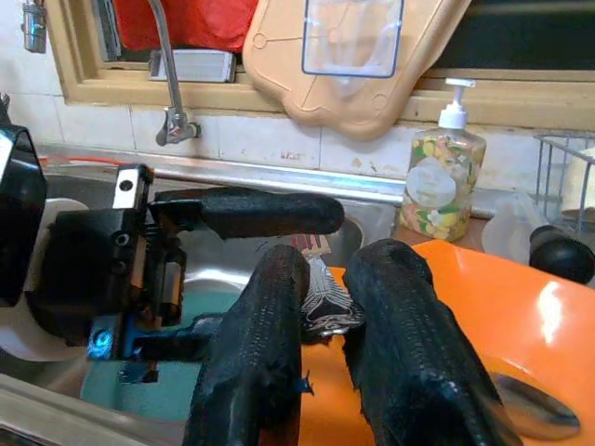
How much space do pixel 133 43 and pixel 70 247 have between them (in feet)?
2.110

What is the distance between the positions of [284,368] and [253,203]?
3.90 inches

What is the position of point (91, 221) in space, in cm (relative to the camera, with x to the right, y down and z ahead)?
(-7.7, 0.1, 14.0)

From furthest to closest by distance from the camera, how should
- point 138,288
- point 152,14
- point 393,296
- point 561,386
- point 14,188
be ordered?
point 152,14 → point 561,386 → point 138,288 → point 14,188 → point 393,296

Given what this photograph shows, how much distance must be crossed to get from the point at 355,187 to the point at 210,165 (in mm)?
272

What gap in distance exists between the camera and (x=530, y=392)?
0.228 meters

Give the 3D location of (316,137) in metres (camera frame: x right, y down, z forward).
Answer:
(0.034, -0.135, 0.615)

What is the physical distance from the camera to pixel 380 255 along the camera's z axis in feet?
0.286

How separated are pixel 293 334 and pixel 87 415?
0.751 ft

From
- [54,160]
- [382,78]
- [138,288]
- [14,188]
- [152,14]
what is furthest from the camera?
[54,160]

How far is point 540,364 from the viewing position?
242mm

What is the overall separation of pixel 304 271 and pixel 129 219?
0.084 m

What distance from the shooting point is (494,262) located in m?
0.278

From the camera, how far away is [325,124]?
59.2cm

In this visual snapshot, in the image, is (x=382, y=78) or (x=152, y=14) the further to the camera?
(x=152, y=14)

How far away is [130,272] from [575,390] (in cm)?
26.1

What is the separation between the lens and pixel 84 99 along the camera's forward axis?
0.748 meters

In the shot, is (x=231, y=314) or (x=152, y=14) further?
(x=152, y=14)

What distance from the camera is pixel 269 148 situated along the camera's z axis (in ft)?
2.137

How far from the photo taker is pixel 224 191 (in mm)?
157

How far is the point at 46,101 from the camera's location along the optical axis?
77.9 centimetres

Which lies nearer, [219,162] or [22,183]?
[22,183]

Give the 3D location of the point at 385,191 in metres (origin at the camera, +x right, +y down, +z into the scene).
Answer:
(0.137, -0.042, 0.571)
